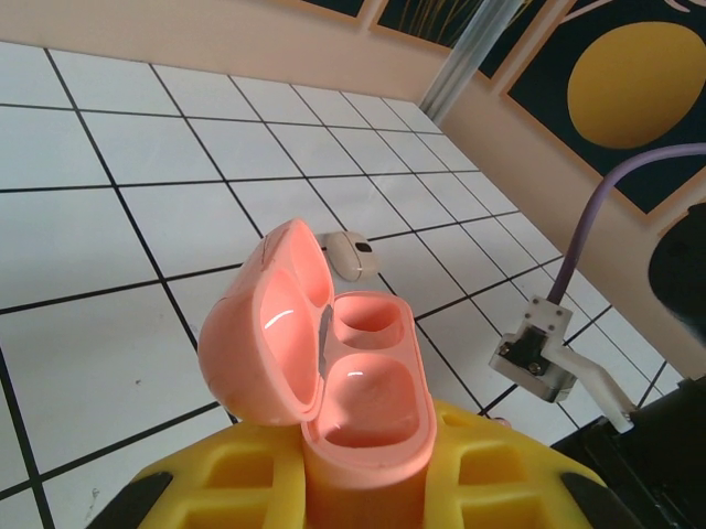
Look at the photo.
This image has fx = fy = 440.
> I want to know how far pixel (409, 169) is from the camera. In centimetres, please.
63.1 centimetres.
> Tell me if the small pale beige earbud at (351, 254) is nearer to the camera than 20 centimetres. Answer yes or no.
No.
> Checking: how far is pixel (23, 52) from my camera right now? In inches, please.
15.9 inches.
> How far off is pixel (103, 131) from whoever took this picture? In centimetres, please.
38.4 centimetres.
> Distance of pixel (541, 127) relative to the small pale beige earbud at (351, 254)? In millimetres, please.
525 millimetres.
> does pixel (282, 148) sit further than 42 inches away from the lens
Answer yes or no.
No.
